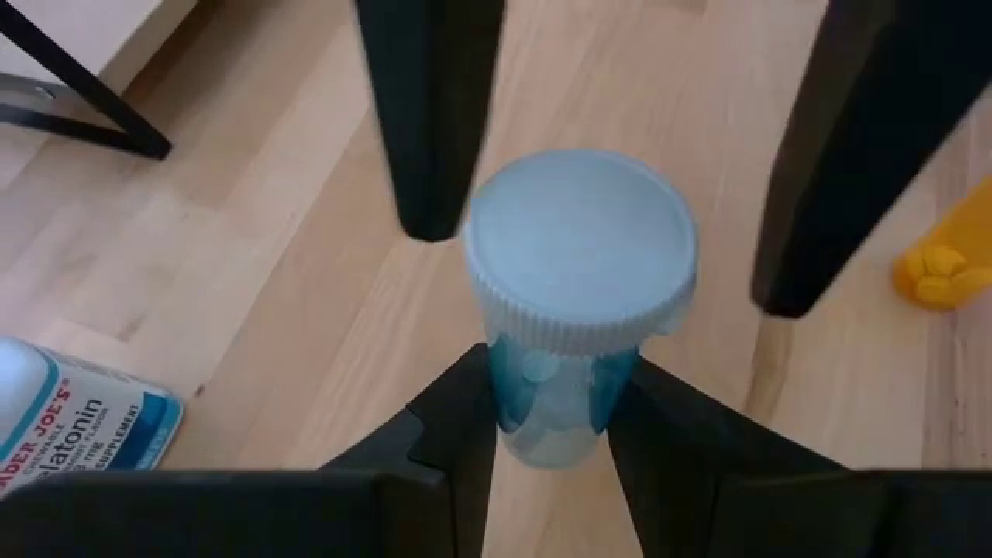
The white cap at (580, 230) measures 2.5 cm across.
Of the orange bottle and the white cap at (580, 230), the one nearer the lens is the white cap.
Measured point to point, the white cap at (580, 230) and the orange bottle at (941, 272) are 15.3 cm apart.
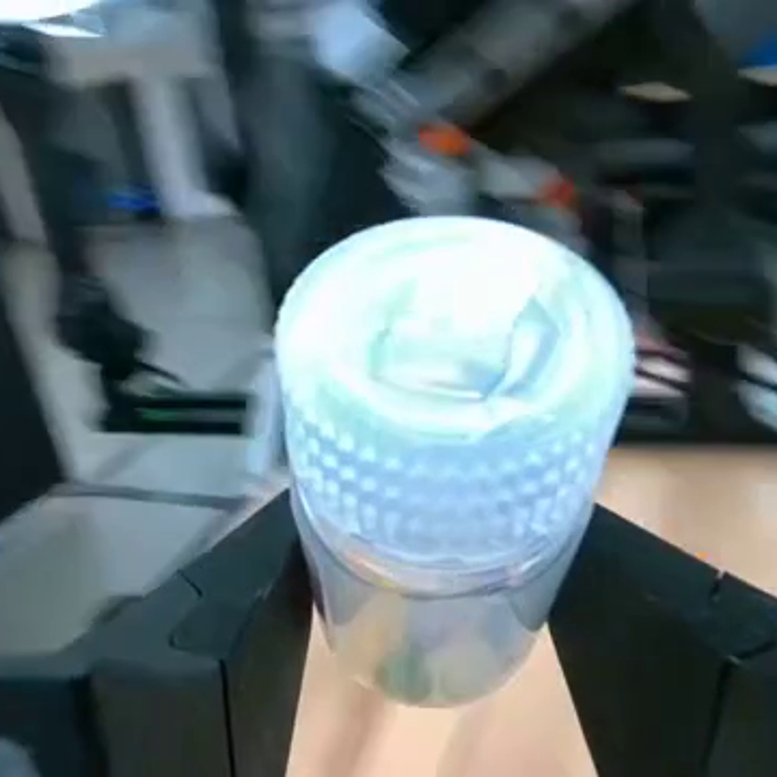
The ribbed translucent cap at (458, 326) measures 2.8 cm across.
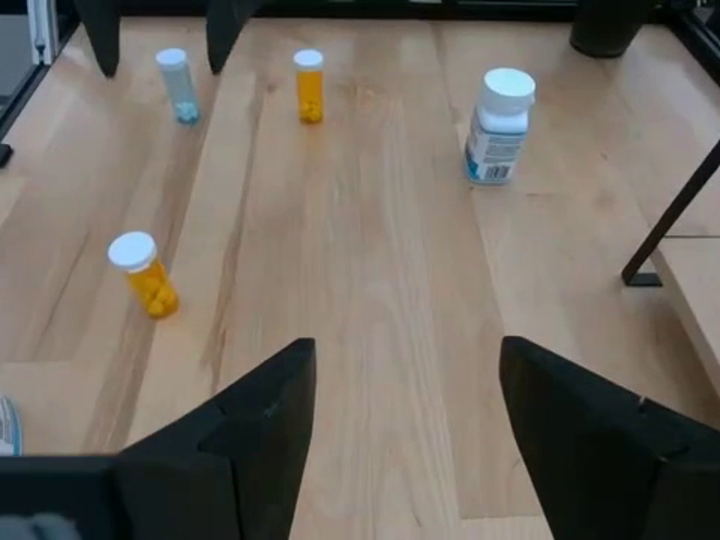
The white bottle at (500, 117) measures 4.3 cm across.
